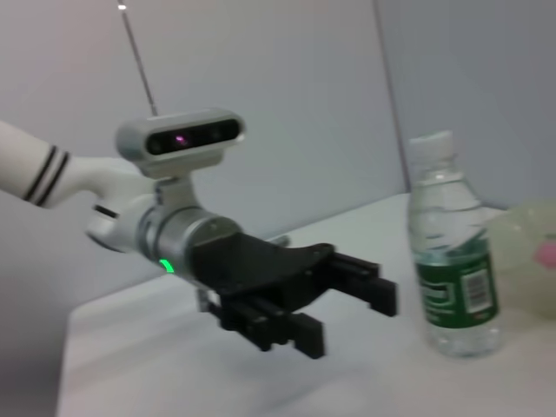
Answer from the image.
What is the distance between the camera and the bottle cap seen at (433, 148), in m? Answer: It's 0.39 meters away.
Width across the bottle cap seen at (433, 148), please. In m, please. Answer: My estimate is 0.02 meters.
